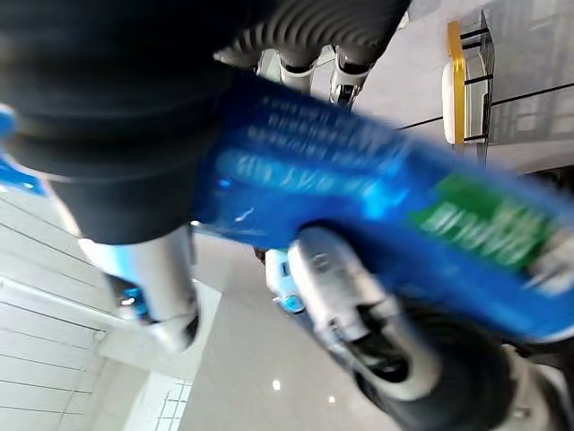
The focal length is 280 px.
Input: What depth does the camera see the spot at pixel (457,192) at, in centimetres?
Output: The depth is 8.9 centimetres.
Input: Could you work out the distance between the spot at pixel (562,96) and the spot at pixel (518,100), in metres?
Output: 0.060 metres
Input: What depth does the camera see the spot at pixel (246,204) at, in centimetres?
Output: 9.6 centimetres, roughly.
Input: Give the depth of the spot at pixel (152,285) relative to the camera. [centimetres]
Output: Roughly 7.3 centimetres from the viewpoint.
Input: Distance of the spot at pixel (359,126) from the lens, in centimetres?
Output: I'd say 8.1 centimetres.
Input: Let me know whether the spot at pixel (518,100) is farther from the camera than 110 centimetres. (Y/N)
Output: N
